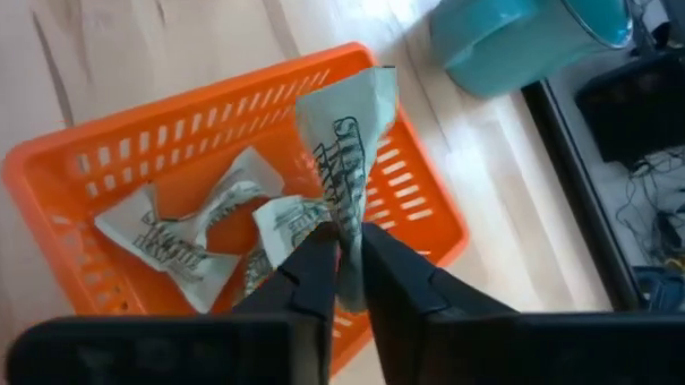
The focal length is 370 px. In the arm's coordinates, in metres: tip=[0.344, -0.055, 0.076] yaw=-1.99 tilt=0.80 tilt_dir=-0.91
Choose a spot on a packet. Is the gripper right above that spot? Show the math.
Packet: at (349, 221)
Spot straight below the gripper: (271, 265)
Error right in the picture ~ -0.008 m (measured in the arm's xy plane; from this camera angle, the point appears right of the landing spot)
Error up in the picture ~ 0.004 m
Picture right, in the arm's axes = (cos(yaw), sin(yaw)) = (cos(-1.99), sin(-1.99)) = (-0.407, -0.913)
Picture up, in the arm's axes = (-sin(yaw), cos(yaw)) = (0.913, -0.407)
Move = error right * picture right + error up * picture up = -0.008 * (-0.407, -0.913) + 0.004 * (0.913, -0.407) = (0.007, 0.006) m
Goal = tip + move = (0.344, -0.055) + (0.007, 0.006) = (0.351, -0.049) m
Length of the move = sqrt(0.007**2 + 0.006**2) = 0.009 m
Lined up (within 0.02 m)? 0.009 < 0.02, so yes
